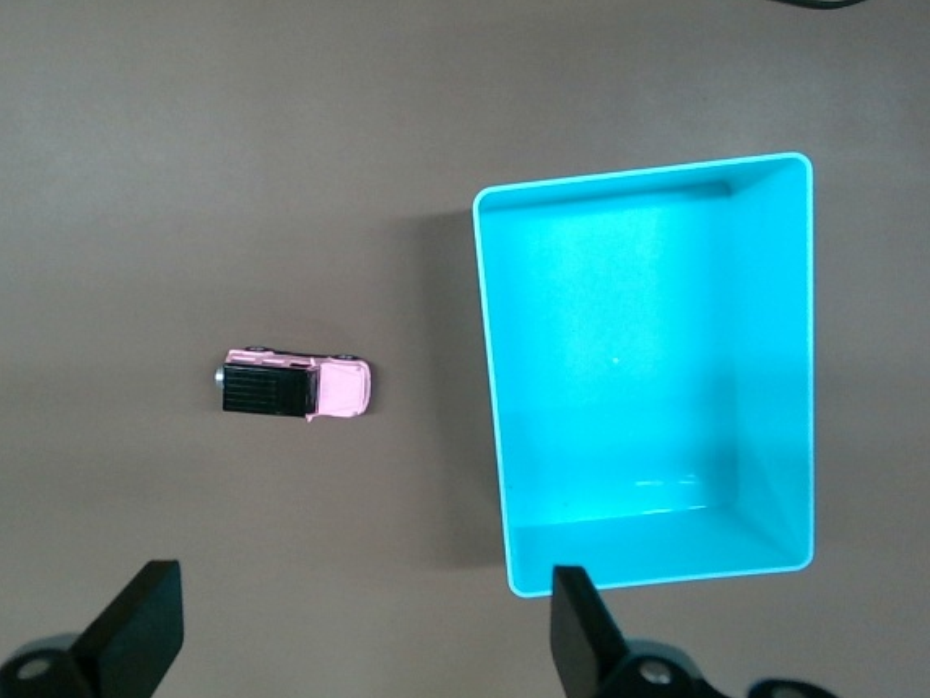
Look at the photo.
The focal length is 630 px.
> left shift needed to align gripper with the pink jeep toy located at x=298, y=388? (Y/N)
Y.
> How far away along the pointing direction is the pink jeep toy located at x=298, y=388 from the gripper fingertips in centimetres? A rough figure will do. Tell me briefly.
Roughly 36 centimetres ahead of the tips.
